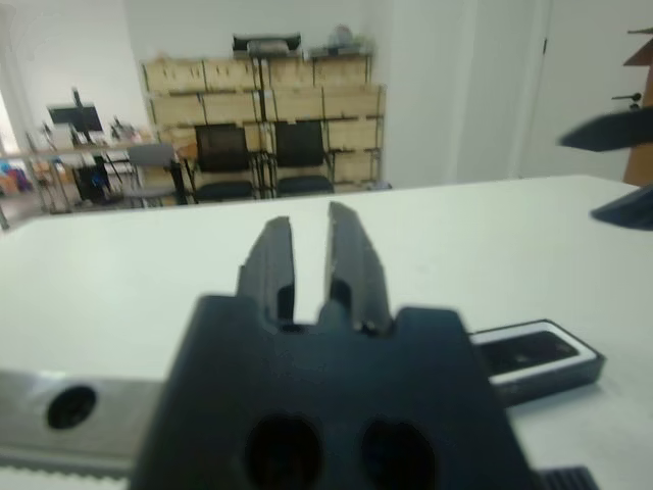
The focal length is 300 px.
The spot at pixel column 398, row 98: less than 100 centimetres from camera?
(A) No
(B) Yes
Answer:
A
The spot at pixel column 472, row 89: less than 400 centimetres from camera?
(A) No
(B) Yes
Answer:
B
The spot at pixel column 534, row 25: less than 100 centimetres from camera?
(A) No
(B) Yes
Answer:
A
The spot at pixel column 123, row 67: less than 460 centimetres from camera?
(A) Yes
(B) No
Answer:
A
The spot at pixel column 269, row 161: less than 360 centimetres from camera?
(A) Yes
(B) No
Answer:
A
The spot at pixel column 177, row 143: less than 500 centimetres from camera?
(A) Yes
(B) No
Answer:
A
